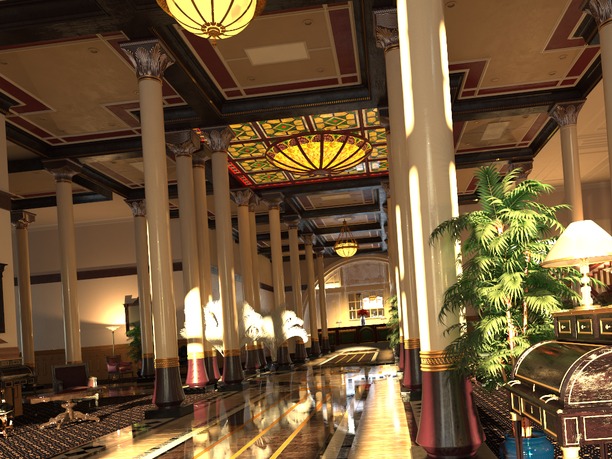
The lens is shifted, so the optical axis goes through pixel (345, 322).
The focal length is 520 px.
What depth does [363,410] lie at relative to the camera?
717 cm

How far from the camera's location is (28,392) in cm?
1641

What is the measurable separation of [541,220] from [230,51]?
788 cm

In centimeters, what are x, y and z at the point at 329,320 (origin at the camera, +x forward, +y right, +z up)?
(3336, -115, 9)

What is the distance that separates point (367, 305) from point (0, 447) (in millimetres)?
27335

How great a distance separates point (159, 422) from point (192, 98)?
6.39m

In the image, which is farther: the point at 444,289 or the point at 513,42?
the point at 513,42

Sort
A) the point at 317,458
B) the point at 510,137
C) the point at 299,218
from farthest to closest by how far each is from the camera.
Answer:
the point at 299,218, the point at 510,137, the point at 317,458

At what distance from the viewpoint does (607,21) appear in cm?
768

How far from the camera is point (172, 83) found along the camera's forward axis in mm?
9504

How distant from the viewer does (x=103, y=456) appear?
547 centimetres

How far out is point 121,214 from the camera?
20.1 metres

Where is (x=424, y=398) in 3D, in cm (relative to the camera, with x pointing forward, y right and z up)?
(385, 58, -57)

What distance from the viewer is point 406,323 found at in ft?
25.9

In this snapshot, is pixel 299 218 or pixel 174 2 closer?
pixel 174 2

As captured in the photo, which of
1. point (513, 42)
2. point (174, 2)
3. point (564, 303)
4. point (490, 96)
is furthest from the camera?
point (564, 303)

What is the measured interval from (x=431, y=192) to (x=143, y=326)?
1475cm

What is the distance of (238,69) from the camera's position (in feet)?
32.1

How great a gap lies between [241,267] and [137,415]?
332 inches

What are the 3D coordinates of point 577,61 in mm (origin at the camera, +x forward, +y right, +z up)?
(10533, 4591, 5287)

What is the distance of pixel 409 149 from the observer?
388cm

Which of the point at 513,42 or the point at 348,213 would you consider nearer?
the point at 513,42

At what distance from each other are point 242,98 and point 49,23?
403 cm
